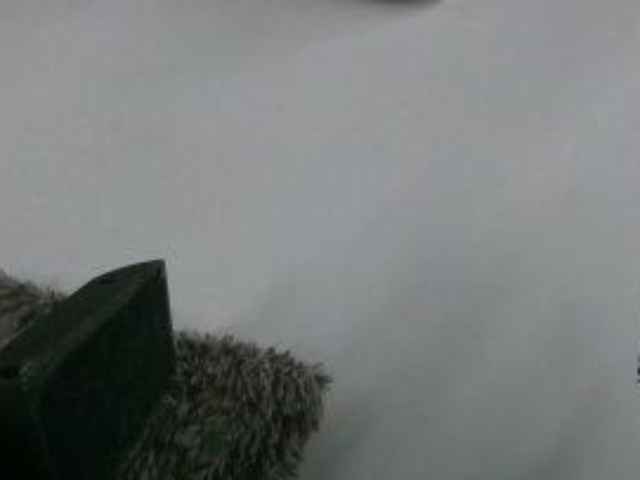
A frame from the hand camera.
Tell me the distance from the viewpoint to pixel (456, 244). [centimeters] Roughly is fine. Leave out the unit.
16
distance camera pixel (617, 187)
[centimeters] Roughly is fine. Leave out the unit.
16
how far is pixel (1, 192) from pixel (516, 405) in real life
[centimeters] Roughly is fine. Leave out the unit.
20
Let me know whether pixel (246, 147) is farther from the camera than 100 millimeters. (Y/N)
Y
